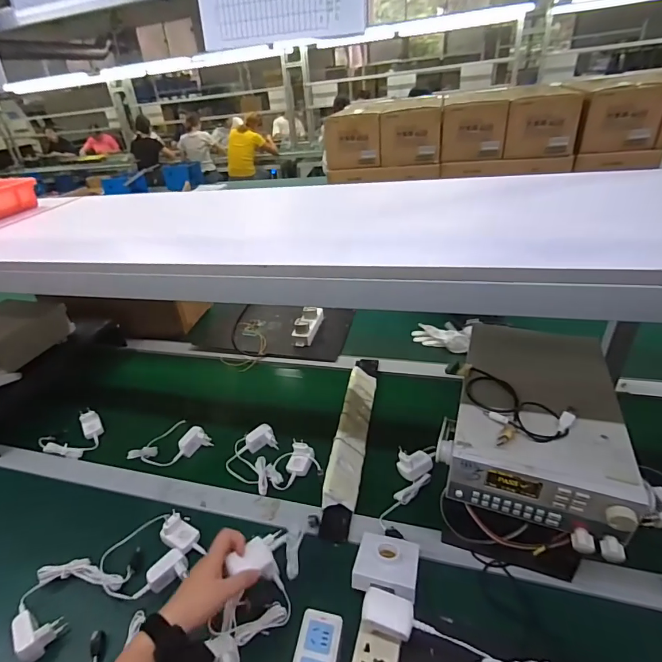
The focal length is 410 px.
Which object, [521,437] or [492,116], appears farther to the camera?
[492,116]

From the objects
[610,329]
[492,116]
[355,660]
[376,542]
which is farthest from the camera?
[492,116]

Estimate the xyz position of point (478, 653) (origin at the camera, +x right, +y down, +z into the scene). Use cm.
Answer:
(17.2, 37.9, 49.3)

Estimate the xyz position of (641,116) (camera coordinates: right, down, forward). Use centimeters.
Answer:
(141.6, -98.3, 193.1)

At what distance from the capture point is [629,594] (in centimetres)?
60.6

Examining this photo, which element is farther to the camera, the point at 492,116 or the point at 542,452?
the point at 492,116

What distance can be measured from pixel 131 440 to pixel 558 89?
259.3 cm

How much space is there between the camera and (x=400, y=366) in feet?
3.387

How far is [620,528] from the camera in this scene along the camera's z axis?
0.495 meters

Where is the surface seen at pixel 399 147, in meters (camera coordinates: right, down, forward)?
(0.357, -0.966, 2.145)

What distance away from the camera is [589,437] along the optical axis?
0.569m

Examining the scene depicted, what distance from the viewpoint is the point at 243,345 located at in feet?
3.740

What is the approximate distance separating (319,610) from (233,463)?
31.5 centimetres

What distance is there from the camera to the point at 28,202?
0.877 meters

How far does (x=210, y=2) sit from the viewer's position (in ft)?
1.650

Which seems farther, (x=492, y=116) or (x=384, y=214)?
(x=492, y=116)

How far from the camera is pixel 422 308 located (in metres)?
1.205

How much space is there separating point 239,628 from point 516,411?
491 mm

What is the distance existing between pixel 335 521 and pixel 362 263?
19.05 inches

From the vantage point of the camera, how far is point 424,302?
1197mm

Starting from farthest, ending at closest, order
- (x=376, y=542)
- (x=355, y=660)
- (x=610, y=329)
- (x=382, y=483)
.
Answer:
1. (x=610, y=329)
2. (x=382, y=483)
3. (x=376, y=542)
4. (x=355, y=660)

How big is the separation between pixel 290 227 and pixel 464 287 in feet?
1.733

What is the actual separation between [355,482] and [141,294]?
30.05 inches
